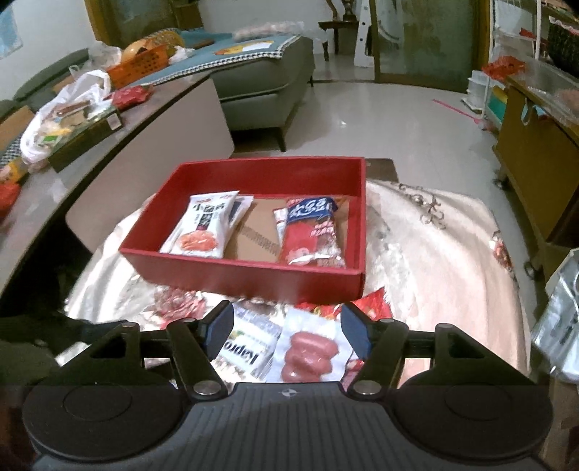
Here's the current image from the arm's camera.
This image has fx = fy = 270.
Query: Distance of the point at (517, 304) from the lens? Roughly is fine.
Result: 9 inches.
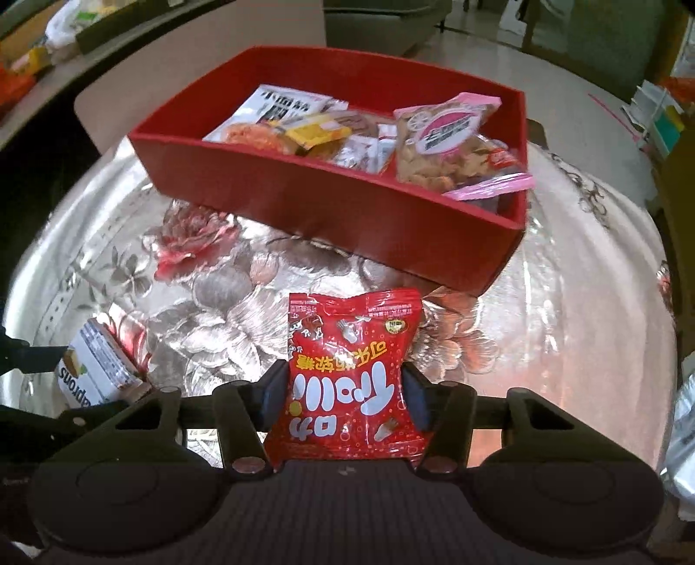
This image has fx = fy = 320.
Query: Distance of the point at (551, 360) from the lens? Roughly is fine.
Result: 7 inches.
